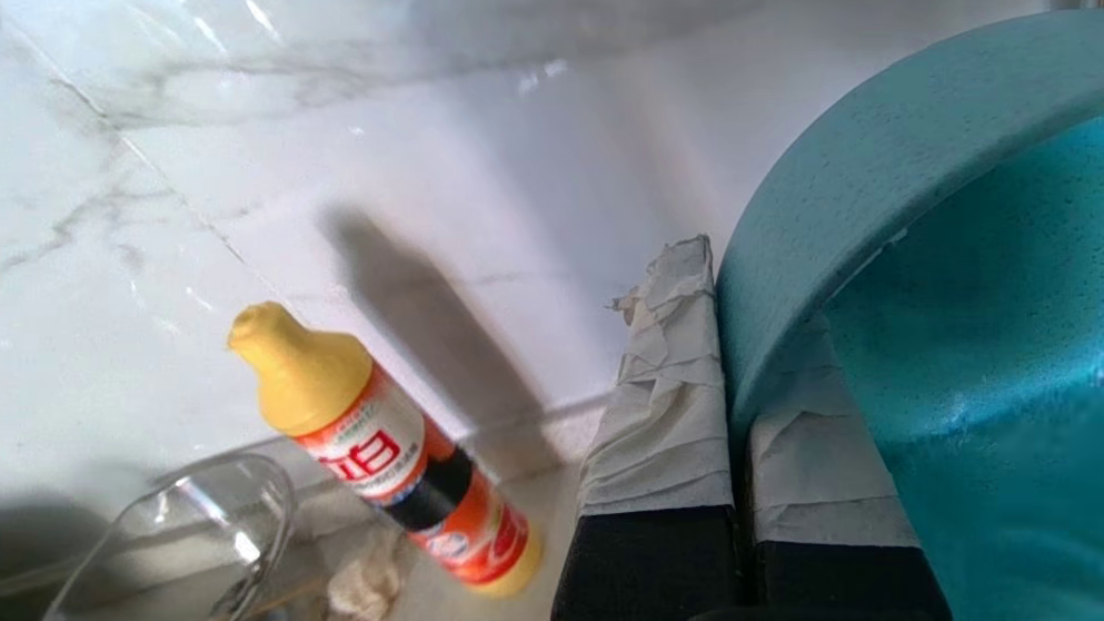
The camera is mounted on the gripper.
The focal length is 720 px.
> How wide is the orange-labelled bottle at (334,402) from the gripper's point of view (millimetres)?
48 millimetres
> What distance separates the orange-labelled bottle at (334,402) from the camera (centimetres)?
32.6 centimetres
